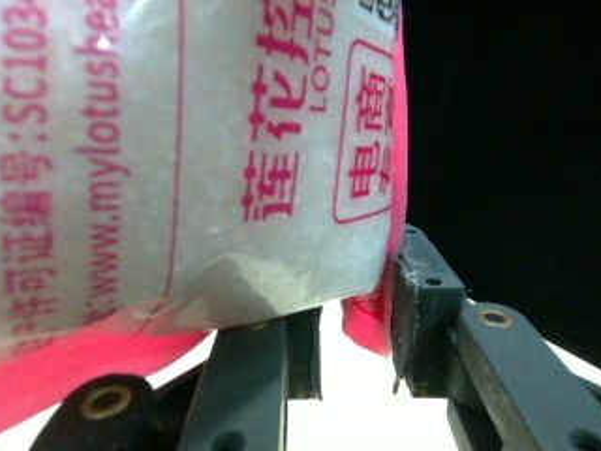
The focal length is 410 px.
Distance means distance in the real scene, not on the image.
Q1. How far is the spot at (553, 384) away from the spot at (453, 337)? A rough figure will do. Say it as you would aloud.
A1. Two centimetres

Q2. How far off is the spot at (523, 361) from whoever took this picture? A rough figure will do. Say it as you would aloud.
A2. Six centimetres

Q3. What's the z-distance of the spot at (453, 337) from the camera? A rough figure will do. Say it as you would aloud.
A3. Seven centimetres

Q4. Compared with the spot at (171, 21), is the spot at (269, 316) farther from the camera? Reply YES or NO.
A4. YES

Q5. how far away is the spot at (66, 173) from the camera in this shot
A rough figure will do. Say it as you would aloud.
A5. Five centimetres

